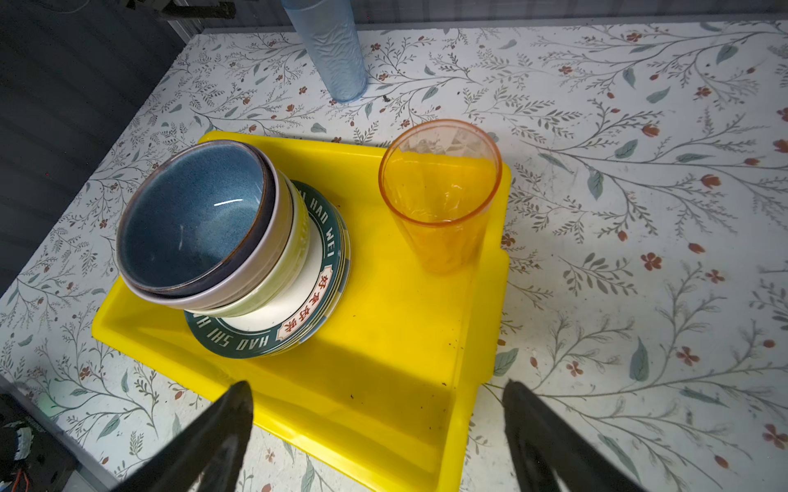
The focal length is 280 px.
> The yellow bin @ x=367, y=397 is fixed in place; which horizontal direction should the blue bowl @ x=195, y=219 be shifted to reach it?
Right.
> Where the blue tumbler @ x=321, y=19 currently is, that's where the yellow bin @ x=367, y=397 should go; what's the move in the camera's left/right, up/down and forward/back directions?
Left 58 mm, then up 397 mm, then forward 59 mm.
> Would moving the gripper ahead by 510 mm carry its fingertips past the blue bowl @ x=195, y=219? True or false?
True.
